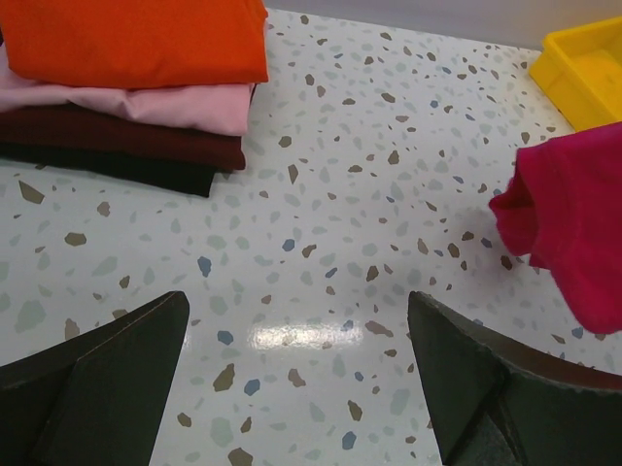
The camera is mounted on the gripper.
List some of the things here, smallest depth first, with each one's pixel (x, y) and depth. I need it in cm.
- orange folded cloth: [120, 44], 33.3 cm
- dark brown folded cloth: [69, 126], 34.6 cm
- light pink folded cloth: [224, 109], 37.0 cm
- dark brown folded cloth: [181, 177], 39.0 cm
- yellow plastic bin: [579, 69], 65.6 cm

